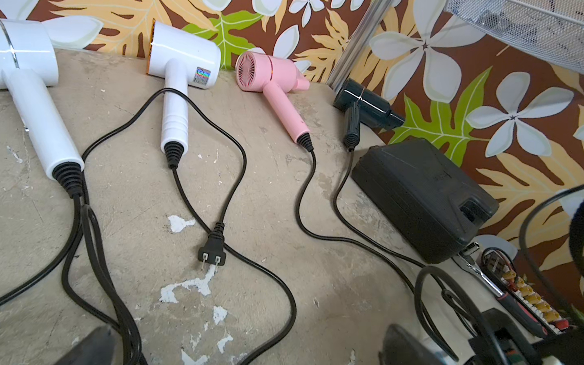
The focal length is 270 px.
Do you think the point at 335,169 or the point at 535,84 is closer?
the point at 335,169

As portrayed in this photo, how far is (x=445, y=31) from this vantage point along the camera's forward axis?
2.162ft

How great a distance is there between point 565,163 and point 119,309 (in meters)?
0.706

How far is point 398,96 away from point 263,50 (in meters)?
0.357

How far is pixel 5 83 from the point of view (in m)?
0.248

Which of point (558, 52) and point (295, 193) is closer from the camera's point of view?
point (295, 193)

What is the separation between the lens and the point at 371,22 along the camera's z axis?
0.753m

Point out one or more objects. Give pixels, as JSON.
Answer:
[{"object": "thin black cord", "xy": [82, 214]}]

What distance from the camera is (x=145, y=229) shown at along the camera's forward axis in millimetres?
255

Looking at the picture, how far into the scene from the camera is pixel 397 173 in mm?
462

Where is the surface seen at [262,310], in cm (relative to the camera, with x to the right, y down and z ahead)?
(-3.0, 11.8, 26.6)

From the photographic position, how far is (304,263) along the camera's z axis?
33.2 centimetres

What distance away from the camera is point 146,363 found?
0.611ft

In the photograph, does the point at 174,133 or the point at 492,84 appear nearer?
the point at 174,133

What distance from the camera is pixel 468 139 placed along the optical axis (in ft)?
2.128

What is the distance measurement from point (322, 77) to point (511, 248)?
0.579 metres

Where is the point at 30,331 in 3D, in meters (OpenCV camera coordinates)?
(-0.184, 0.098, 0.165)

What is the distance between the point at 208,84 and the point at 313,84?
14.32 inches
